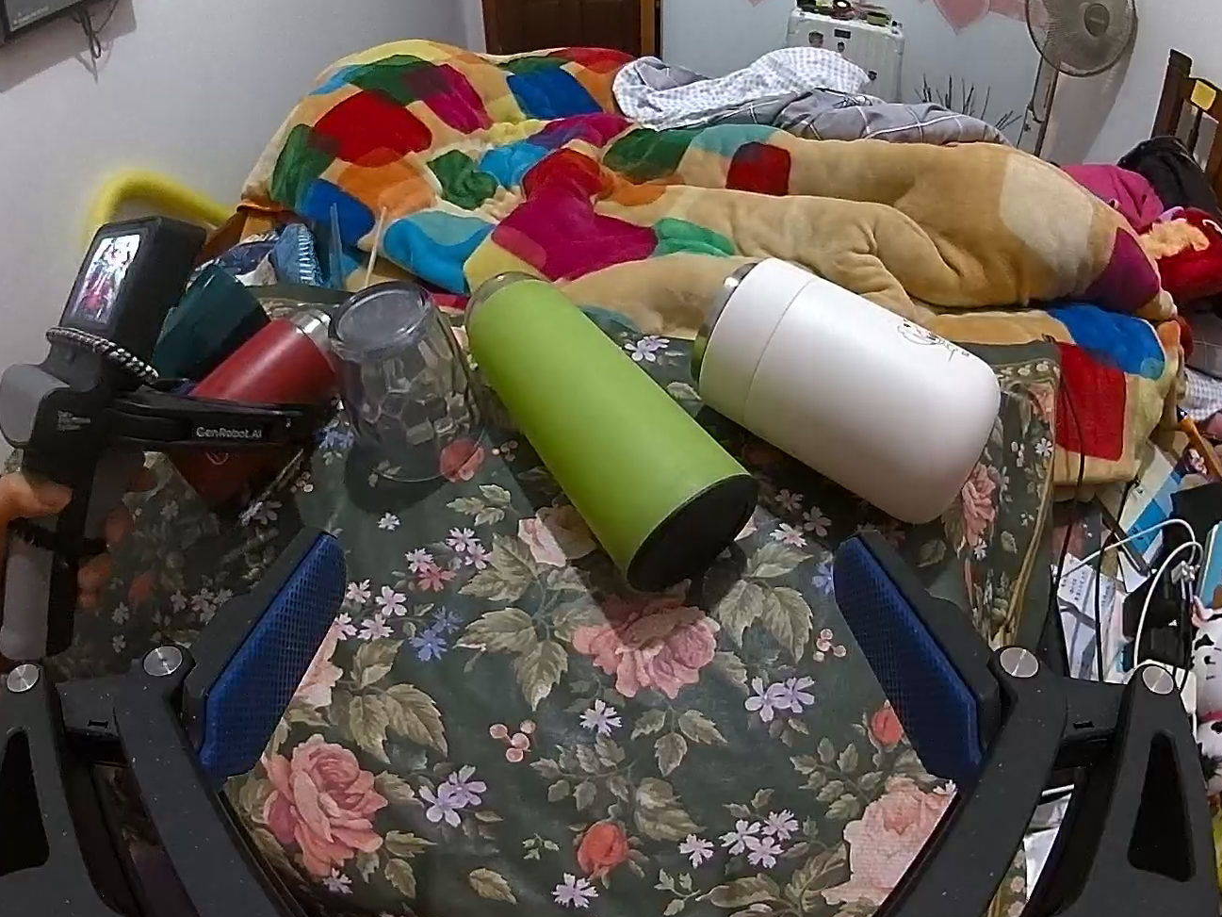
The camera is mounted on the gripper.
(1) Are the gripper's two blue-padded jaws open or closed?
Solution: The two jaws are open.
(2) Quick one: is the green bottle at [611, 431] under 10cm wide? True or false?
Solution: true
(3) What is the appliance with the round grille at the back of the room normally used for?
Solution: Circulating air for cooling
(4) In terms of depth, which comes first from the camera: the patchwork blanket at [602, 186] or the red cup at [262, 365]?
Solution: It's the red cup.
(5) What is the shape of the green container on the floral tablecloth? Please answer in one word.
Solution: Cylindrical
